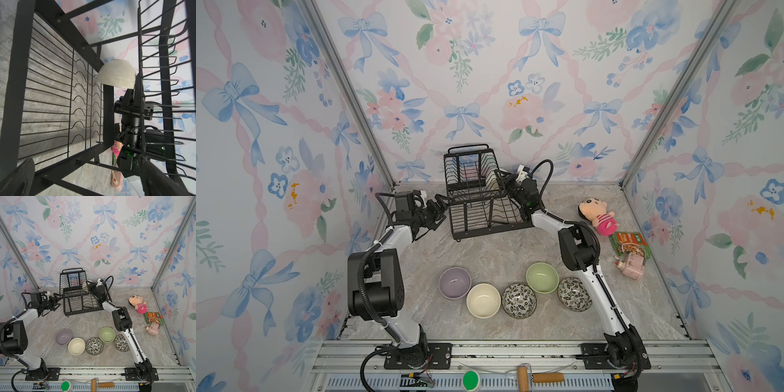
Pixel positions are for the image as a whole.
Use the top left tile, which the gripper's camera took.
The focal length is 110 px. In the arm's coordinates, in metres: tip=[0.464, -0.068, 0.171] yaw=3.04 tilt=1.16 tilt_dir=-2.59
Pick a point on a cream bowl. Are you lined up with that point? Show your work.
Cream bowl: pixel (117, 74)
Spot straight below the gripper: (0, 141)
Offset right in the picture ≈ 0.180 m
Offset up in the picture ≈ 0.131 m
Picture right, in the arm's axes = (cos(yaw), sin(yaw)) = (cos(3.04), sin(3.04)) = (-0.995, 0.101)
Picture up, in the arm's axes = (-sin(yaw), cos(yaw)) = (-0.101, -0.995)
Move = offset right × picture right + offset up × picture up = 0.180 × (-0.995, 0.101) + 0.131 × (-0.101, -0.995) = (-0.192, -0.112) m
Target = tip + move = (0.464, -0.068) + (-0.192, -0.112) = (0.272, -0.180) m
Distance to move = √((-0.192)² + (-0.112)²) = 0.222 m
Lined up (within 0.02 m)? 0.222 ≥ 0.02, so no
